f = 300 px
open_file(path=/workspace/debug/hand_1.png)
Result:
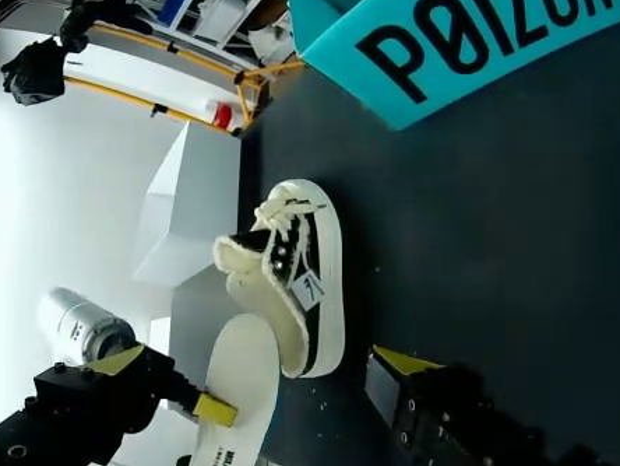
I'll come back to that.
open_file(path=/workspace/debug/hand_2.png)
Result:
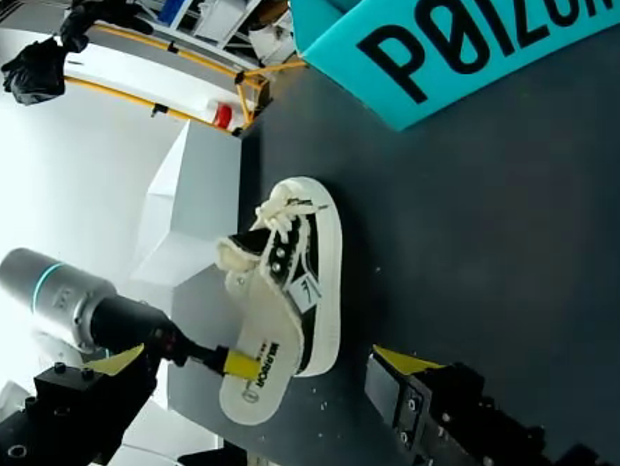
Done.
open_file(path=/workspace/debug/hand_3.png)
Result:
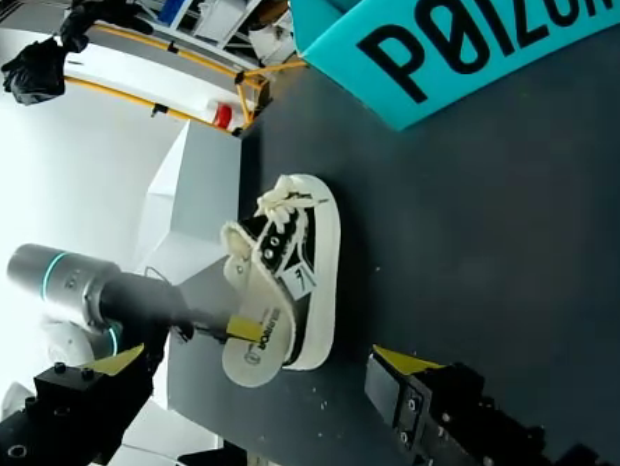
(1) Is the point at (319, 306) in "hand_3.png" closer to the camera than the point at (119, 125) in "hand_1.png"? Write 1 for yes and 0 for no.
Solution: 1
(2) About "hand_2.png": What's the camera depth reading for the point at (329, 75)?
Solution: 25.5 centimeters
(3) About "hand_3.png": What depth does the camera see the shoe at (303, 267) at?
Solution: 32.7 centimeters
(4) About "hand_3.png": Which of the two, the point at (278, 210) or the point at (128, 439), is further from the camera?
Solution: the point at (128, 439)
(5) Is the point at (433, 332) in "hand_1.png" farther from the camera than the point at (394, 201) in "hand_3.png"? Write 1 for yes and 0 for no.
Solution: 0
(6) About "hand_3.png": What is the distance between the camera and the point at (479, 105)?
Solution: 25.4 centimeters
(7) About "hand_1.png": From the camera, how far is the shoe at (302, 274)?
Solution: 31.7 centimeters
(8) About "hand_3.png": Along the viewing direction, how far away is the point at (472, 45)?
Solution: 20.5 centimeters
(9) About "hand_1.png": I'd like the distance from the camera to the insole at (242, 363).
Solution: 27.3 centimeters
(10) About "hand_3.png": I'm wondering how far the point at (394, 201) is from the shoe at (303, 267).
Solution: 12.5 centimeters
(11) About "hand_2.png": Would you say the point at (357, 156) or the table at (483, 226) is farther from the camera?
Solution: the point at (357, 156)
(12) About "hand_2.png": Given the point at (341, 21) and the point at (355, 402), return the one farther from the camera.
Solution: the point at (355, 402)
